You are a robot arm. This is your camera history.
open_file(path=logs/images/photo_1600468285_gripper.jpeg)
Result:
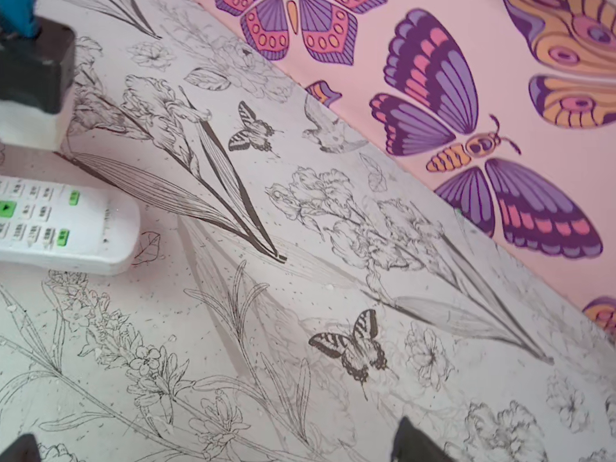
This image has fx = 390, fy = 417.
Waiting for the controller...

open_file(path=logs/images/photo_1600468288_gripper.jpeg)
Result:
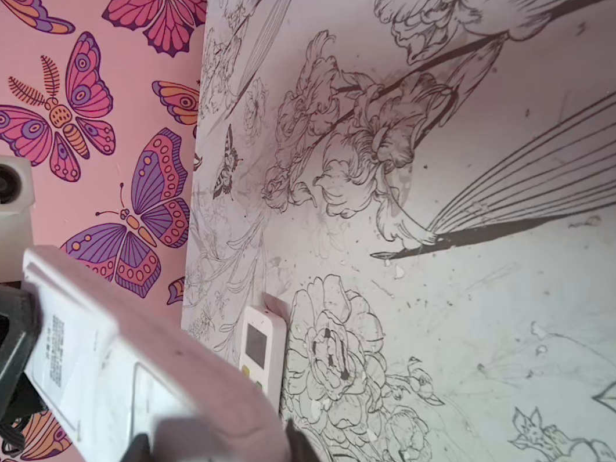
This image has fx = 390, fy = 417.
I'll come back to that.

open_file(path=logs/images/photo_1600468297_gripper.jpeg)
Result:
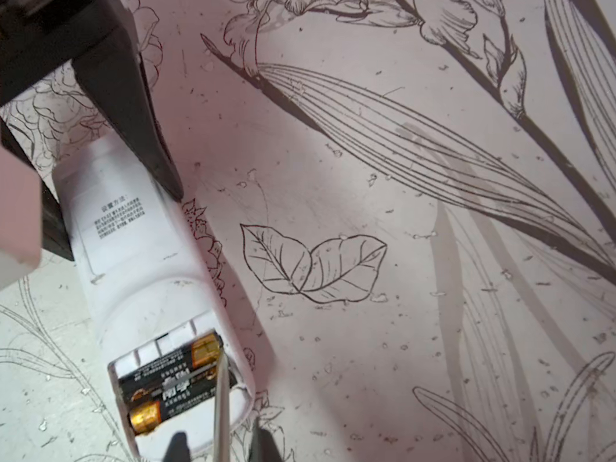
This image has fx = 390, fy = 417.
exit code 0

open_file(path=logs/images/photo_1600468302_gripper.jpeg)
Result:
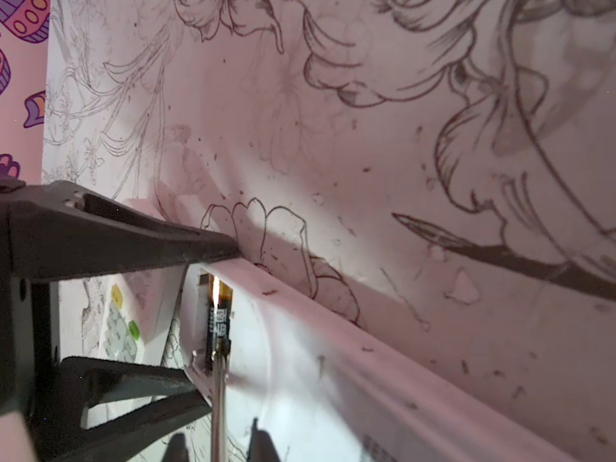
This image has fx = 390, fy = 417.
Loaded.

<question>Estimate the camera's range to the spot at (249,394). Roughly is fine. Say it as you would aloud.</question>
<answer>One hundred thirty-six millimetres.</answer>
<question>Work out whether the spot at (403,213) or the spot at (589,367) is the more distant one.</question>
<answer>The spot at (403,213).</answer>
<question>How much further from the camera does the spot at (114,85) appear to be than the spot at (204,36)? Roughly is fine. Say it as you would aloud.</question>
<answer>Sixty-seven millimetres.</answer>
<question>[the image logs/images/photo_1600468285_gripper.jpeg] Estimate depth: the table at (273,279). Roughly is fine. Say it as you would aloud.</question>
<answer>Three hundred eighty-three millimetres.</answer>
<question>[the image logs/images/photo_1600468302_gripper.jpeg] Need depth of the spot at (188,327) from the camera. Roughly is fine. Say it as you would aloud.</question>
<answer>One hundred sixty-five millimetres.</answer>
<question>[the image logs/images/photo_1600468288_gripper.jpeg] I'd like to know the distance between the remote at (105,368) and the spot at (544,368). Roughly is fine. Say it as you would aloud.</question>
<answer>One hundred sixty-three millimetres.</answer>
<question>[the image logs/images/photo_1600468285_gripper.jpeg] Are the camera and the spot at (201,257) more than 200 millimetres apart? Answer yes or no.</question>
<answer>Yes.</answer>
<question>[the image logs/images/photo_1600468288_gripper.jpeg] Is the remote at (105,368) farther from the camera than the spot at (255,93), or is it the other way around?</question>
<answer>The spot at (255,93).</answer>
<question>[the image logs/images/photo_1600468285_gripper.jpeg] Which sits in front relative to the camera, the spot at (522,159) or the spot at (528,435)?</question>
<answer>The spot at (528,435).</answer>
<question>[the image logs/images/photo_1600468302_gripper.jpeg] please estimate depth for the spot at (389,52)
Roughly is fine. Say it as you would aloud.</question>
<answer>One hundred thirteen millimetres.</answer>
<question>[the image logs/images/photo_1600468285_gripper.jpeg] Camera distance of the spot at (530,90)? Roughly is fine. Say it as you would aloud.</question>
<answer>Five hundred forty-five millimetres.</answer>
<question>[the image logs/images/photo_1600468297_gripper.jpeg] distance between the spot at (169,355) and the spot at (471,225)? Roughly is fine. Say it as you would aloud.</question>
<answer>One hundred thirty-nine millimetres.</answer>
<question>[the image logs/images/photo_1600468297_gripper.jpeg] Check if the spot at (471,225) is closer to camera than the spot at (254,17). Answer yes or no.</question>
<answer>Yes.</answer>
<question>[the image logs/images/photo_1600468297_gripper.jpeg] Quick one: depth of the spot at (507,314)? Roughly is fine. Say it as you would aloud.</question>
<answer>One hundred seventy-nine millimetres.</answer>
